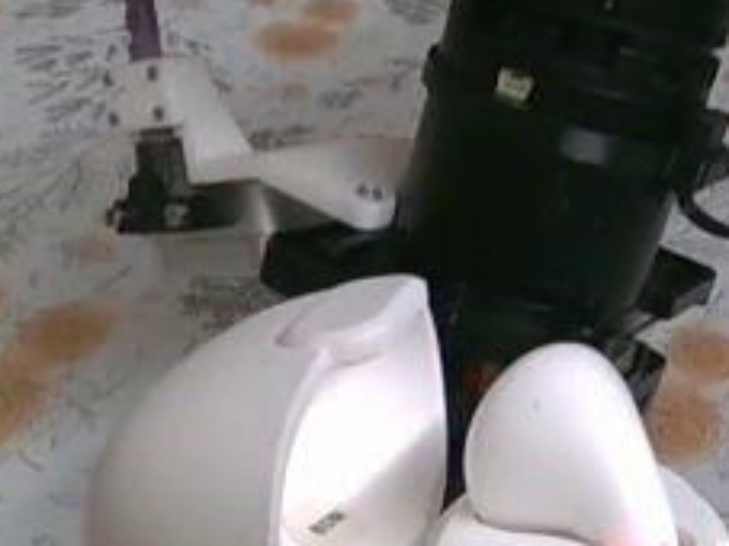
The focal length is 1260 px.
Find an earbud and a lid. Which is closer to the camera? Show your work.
Earbud: pixel (563, 460), depth ≈ 8.2 cm
Lid: pixel (271, 486), depth ≈ 6.1 cm
Comparison: 6.1 < 8.2
Answer: lid
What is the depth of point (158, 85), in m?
0.277
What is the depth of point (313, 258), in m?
0.245
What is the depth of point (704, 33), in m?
0.243
